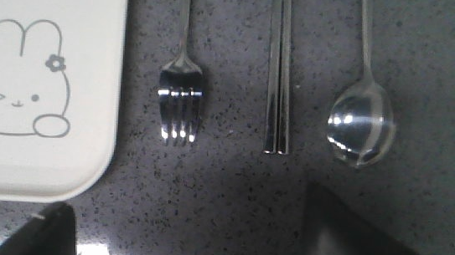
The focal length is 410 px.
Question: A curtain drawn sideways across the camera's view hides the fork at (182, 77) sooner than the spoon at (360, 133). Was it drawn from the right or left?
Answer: left

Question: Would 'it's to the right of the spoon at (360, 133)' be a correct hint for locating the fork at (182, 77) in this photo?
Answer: no

